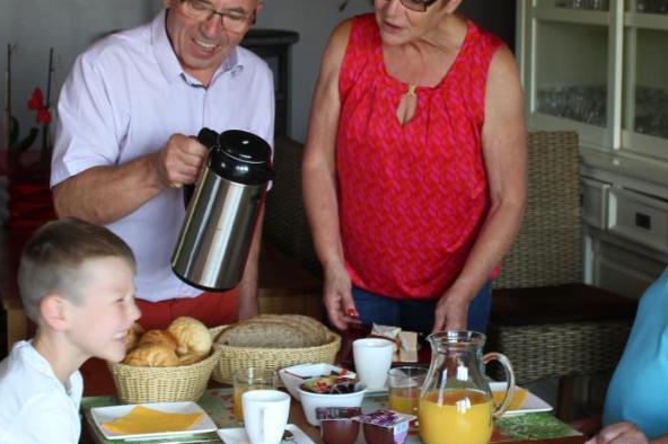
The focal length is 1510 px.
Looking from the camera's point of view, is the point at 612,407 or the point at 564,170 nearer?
the point at 612,407

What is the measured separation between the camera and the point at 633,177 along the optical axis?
4.24 meters

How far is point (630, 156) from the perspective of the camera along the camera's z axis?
4315 millimetres

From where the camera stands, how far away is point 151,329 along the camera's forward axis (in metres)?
2.61

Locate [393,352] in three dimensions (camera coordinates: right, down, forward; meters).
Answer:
(0.09, 0.20, 2.35)

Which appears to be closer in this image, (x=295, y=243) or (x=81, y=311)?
(x=81, y=311)

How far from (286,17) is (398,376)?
3709 mm

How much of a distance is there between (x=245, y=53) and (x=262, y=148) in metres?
0.50

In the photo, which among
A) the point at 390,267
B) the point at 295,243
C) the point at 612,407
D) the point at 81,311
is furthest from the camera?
the point at 295,243

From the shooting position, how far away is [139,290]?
105 inches

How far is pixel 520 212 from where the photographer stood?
279 centimetres

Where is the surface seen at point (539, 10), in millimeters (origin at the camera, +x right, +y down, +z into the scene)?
(653, -671, 4765)

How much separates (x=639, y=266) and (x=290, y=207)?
103 cm

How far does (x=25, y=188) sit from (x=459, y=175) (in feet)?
5.31

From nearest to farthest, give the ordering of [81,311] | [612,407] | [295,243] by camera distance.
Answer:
[81,311] < [612,407] < [295,243]

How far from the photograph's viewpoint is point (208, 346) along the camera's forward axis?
2272 millimetres

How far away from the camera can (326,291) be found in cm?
283

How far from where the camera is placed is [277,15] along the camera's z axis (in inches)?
225

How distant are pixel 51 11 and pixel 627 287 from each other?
2391mm

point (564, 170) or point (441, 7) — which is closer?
point (441, 7)

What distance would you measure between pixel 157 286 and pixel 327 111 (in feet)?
1.55

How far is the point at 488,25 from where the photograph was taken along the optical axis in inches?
233

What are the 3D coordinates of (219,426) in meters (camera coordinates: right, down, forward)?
(-0.16, 0.29, 2.13)
